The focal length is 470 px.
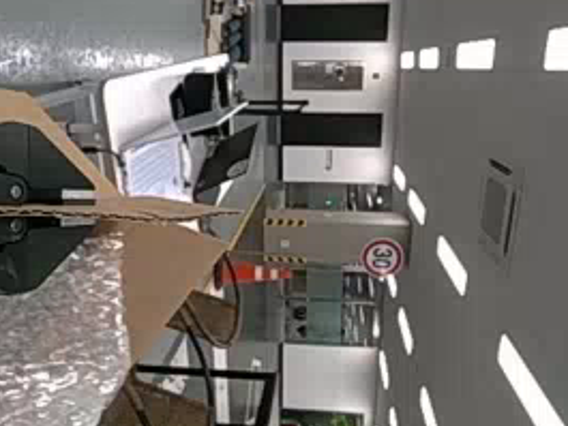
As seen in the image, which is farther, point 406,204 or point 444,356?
point 406,204

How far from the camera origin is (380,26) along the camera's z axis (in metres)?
9.586

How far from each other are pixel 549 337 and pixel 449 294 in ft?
8.105

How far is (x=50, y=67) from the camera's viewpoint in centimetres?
207.2

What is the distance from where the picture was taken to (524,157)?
364.2cm

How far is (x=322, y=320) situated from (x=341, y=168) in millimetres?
4224

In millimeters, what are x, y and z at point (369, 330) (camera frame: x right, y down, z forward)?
(2235, 3083, 12168)

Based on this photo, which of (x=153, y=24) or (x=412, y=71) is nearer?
(x=153, y=24)

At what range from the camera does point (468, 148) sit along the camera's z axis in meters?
4.984

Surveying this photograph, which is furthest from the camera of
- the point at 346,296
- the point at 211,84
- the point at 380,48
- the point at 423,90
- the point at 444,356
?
the point at 346,296

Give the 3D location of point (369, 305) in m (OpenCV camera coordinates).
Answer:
(2.227, 2.400, 12.123)

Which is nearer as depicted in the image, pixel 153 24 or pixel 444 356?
pixel 153 24

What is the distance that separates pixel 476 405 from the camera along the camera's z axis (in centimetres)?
457.2

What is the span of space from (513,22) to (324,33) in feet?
21.009

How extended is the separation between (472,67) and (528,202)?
197.7 cm

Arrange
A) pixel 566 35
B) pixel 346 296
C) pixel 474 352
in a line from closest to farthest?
pixel 566 35 < pixel 474 352 < pixel 346 296

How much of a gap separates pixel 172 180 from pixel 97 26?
5.132ft

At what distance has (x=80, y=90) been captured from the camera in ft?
5.979

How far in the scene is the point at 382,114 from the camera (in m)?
10.115

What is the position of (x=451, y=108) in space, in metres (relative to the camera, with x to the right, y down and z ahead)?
(2.054, -1.295, 5.690)

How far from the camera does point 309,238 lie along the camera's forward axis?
27.859ft

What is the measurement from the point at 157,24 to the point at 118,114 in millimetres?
2457

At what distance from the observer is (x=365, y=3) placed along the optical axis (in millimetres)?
9509
